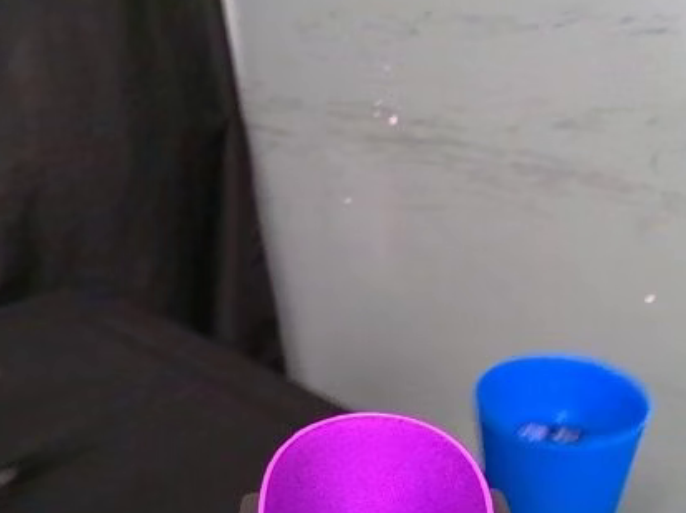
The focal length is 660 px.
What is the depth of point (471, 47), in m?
0.662
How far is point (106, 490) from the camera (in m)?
0.485
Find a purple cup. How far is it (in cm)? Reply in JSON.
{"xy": [376, 502], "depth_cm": 17.3}
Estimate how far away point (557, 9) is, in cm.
58.4
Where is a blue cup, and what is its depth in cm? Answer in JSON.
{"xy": [564, 417], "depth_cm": 28.1}
